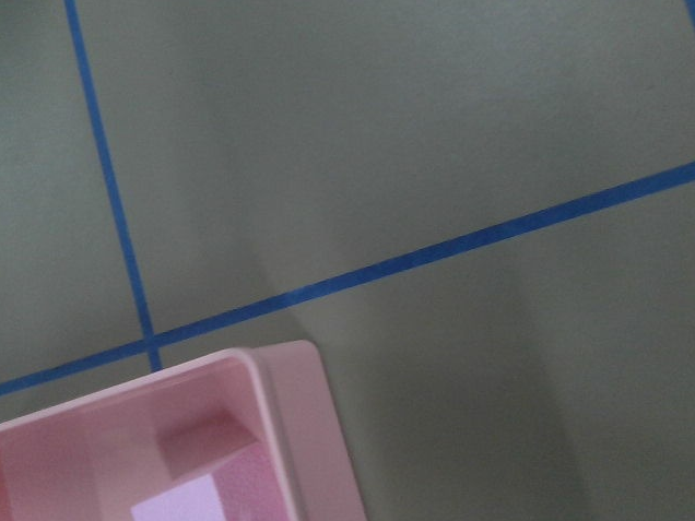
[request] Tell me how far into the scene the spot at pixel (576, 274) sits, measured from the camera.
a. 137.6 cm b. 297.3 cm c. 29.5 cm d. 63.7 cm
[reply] c. 29.5 cm
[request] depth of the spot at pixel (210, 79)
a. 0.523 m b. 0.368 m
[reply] b. 0.368 m
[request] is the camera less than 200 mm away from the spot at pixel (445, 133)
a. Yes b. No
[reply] b. No
